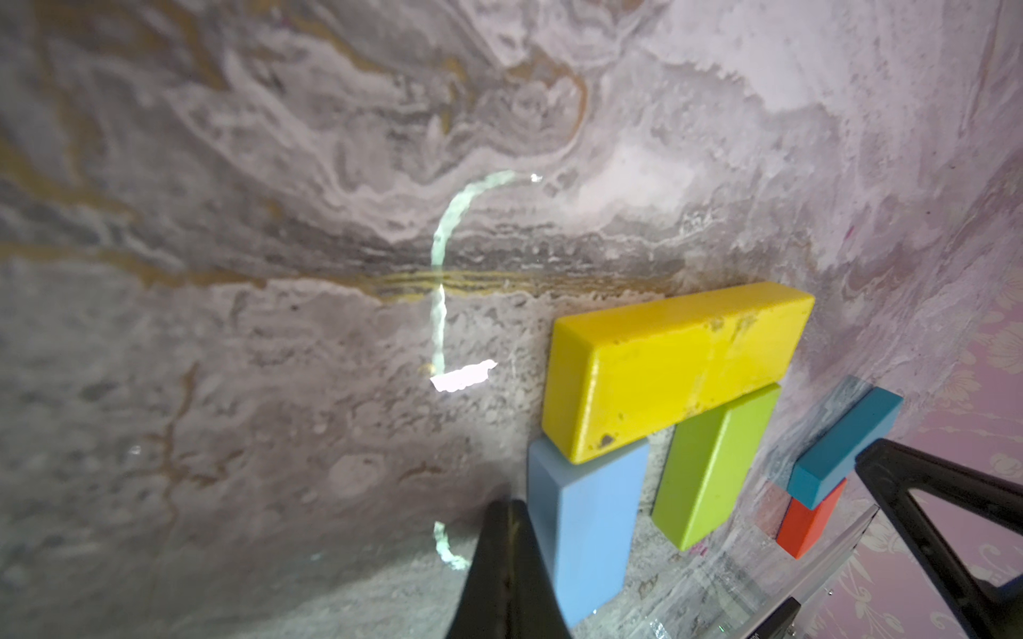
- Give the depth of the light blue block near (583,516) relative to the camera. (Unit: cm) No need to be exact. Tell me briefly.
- Maybe 9 centimetres.
